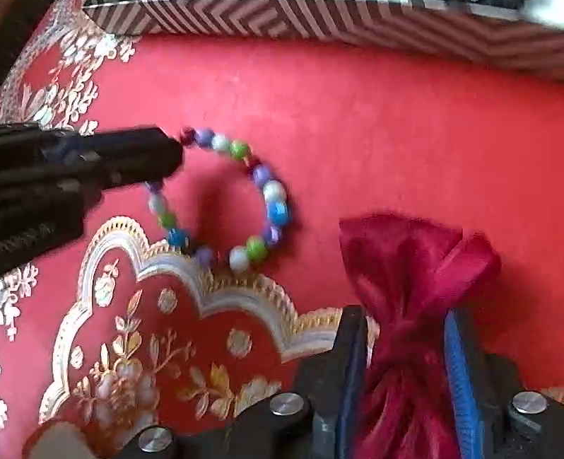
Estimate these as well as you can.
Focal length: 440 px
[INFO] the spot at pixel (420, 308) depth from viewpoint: 130 mm
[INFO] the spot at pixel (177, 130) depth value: 232 mm
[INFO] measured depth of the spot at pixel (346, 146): 185 mm
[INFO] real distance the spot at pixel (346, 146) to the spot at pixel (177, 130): 101 mm
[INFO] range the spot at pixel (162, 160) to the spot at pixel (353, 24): 104 mm
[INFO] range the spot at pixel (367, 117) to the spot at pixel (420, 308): 92 mm
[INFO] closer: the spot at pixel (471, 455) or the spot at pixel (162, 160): the spot at pixel (471, 455)
